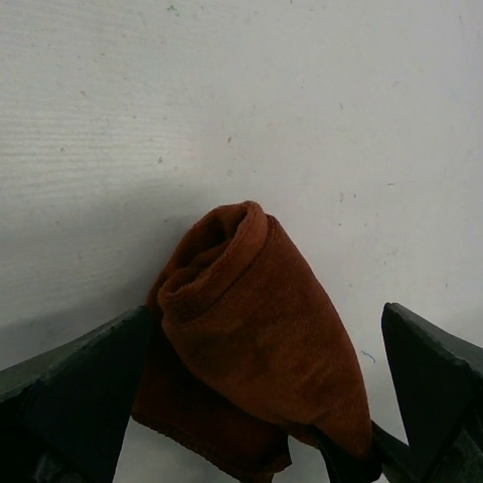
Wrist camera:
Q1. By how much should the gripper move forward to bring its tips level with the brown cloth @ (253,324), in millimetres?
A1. 6

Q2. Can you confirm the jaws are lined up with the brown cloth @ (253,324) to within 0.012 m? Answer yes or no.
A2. No

